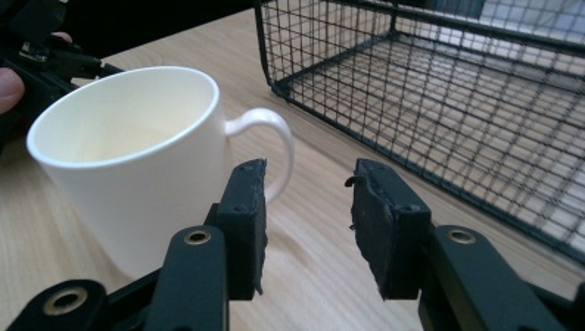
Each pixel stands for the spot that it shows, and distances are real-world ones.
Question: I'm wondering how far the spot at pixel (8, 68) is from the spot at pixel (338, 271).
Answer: approximately 24.8cm

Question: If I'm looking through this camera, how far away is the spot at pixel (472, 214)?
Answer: approximately 19.5cm

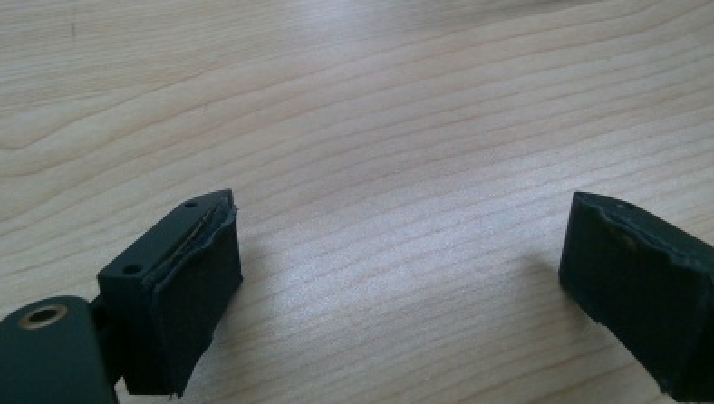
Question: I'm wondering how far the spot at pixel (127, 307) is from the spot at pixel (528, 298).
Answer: approximately 9.2cm

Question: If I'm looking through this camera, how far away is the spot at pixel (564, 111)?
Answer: approximately 12.9cm

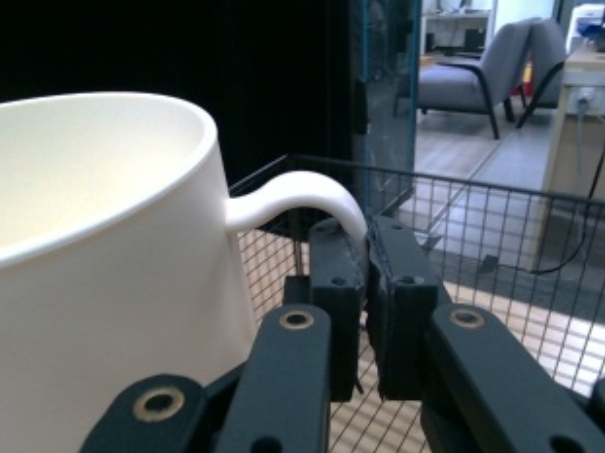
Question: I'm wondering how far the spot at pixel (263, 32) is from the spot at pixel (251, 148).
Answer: approximately 38.8cm

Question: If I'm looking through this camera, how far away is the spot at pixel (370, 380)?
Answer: approximately 33.9cm

